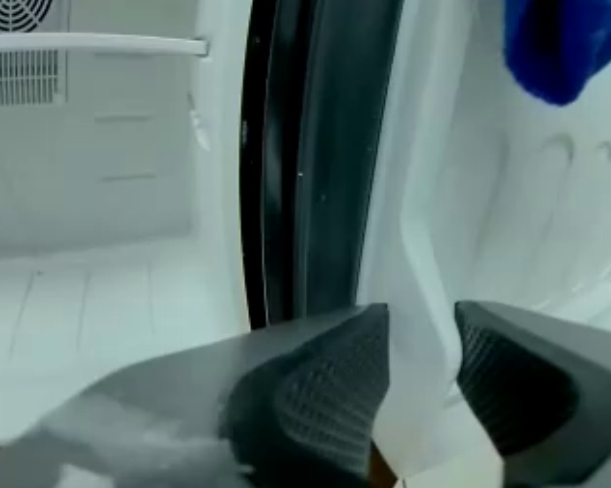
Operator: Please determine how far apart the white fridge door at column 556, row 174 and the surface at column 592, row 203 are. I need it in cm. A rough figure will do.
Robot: 6
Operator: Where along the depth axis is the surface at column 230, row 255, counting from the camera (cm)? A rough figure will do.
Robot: 16
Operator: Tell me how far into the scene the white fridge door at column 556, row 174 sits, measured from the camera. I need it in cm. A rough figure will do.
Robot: 11
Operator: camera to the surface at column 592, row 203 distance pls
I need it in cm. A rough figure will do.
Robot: 13
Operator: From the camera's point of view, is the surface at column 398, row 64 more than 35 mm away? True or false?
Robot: True.
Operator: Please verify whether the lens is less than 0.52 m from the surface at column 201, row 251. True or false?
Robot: True.
